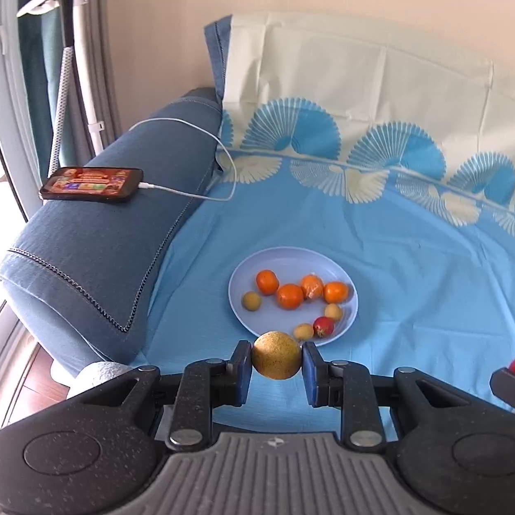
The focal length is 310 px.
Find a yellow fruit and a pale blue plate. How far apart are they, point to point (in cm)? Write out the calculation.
Yellow fruit: pixel (276, 352), depth ≈ 13.4 cm
Pale blue plate: pixel (290, 264), depth ≈ 52.8 cm
Offset in the image plane ≈ 5.7 cm
Depth offset = 52.8 − 13.4 = 39.4 cm
Total distance = √(offset in the image plane² + depth offset²) = √(5.7² + 39.4²) = 39.8 cm
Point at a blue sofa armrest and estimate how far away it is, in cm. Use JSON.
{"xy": [77, 275], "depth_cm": 30.4}
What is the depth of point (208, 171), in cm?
68.3
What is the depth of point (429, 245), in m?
0.613
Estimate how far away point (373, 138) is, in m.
0.733
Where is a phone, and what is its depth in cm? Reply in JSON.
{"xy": [100, 184], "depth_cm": 38.0}
